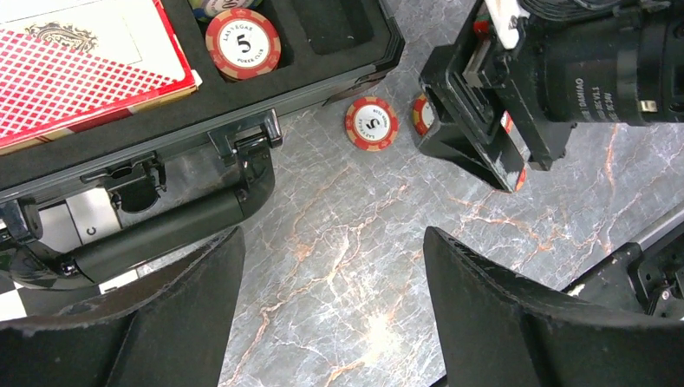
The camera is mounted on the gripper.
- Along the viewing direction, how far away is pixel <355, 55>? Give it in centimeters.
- Estimated at 21.1 centimeters.
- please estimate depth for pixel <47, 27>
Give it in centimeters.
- I'd estimate 15.7 centimeters.
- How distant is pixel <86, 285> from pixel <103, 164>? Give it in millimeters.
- It comes to 83 millimeters.
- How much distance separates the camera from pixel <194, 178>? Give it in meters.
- Around 0.234 meters.
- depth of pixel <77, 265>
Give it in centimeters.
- I'd say 19.1 centimeters.
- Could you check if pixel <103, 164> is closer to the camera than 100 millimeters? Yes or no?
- No
